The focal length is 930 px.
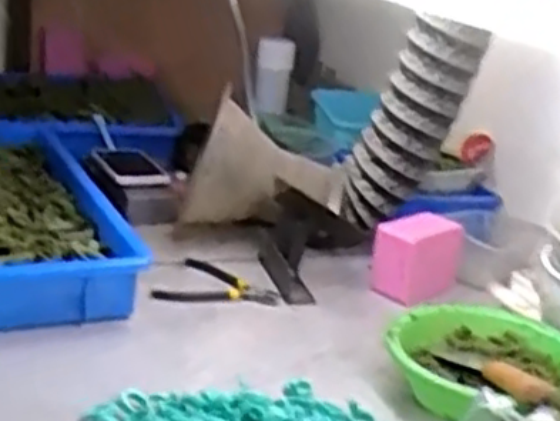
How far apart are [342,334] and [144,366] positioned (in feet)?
0.771

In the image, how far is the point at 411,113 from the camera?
1.199 m

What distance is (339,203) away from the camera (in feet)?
4.069

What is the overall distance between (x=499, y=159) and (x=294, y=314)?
486 mm

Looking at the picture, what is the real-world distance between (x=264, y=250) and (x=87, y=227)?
24.2 centimetres

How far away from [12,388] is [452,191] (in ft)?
2.445

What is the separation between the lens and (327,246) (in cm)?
131.8

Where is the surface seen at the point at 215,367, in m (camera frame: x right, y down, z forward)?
(-0.069, 0.168, 0.986)

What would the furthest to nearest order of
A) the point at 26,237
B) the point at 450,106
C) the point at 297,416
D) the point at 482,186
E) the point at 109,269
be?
the point at 482,186 → the point at 450,106 → the point at 26,237 → the point at 109,269 → the point at 297,416

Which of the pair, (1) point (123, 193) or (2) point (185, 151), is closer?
(1) point (123, 193)

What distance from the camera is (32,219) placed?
1.198 m

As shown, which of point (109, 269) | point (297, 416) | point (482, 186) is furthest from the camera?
point (482, 186)

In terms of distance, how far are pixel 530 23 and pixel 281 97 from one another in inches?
24.76

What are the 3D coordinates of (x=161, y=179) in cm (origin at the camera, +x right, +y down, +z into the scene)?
(-17.3, -4.6, 135.5)

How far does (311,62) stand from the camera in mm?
1769

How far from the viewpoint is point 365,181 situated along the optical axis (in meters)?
1.258

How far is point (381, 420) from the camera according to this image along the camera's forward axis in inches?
36.62

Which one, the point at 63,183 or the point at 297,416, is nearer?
the point at 297,416

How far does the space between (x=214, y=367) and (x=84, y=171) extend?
1.647 ft

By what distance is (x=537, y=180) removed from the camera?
56.29 inches

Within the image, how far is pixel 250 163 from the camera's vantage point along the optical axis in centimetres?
123.2

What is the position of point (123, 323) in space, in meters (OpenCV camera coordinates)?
(-0.176, 0.126, 1.035)

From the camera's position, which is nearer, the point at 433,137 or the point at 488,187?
the point at 433,137
